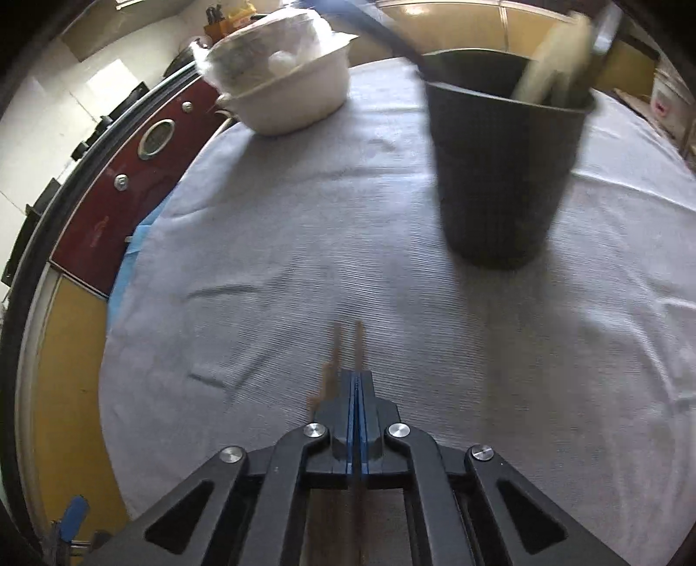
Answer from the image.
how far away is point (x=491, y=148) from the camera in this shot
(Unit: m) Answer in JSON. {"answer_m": 0.073}
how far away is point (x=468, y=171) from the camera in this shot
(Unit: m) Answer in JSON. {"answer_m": 0.091}
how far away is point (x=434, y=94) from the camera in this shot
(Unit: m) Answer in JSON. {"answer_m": 0.071}
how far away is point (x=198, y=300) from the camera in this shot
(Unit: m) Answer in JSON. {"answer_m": 0.200}
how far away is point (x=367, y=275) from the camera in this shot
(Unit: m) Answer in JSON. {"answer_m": 0.160}
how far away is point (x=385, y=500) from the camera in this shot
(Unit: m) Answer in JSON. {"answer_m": 0.107}
